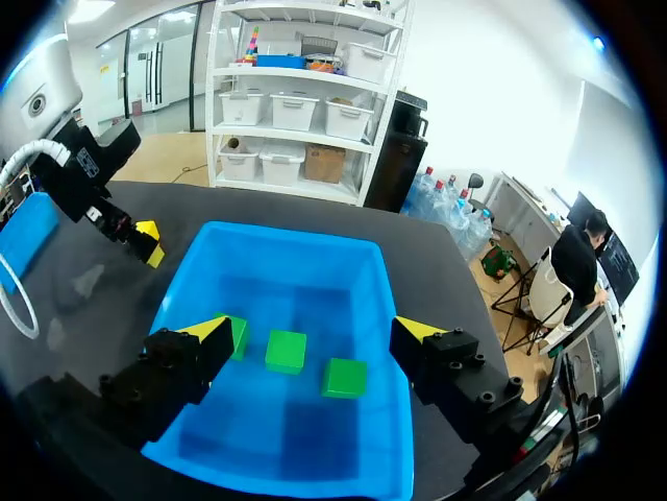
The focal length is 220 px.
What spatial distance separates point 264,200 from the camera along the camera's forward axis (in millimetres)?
357

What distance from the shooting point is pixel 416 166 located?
1.44 m

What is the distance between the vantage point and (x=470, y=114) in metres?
1.31

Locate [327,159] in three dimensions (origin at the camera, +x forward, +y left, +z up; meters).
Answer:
(1.476, -0.058, 0.592)

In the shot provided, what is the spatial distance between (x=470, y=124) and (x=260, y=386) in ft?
7.03

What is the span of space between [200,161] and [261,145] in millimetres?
1012

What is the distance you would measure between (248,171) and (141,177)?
4.455ft

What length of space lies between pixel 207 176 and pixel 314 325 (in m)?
1.96

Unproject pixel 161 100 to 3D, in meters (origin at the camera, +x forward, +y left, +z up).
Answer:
(2.237, 2.500, 2.250)

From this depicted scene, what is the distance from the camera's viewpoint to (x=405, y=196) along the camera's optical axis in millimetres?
1614

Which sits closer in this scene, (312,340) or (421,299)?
(312,340)

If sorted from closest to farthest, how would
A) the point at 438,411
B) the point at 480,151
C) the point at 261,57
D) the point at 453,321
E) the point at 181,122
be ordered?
the point at 438,411, the point at 453,321, the point at 261,57, the point at 480,151, the point at 181,122

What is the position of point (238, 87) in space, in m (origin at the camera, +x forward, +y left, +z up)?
(1.347, 0.649, 1.246)

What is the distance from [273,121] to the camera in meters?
1.20

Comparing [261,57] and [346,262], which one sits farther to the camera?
[261,57]

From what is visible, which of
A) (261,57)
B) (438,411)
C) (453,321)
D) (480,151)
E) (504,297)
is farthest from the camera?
(480,151)

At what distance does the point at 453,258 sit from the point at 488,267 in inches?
58.13

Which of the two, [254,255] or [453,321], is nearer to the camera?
[254,255]

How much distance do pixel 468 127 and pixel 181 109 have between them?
3672 millimetres

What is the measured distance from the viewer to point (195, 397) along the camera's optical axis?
0.204 ft

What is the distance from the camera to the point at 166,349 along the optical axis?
6.1 cm

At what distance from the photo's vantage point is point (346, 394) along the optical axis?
14.0cm

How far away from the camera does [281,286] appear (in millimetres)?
235
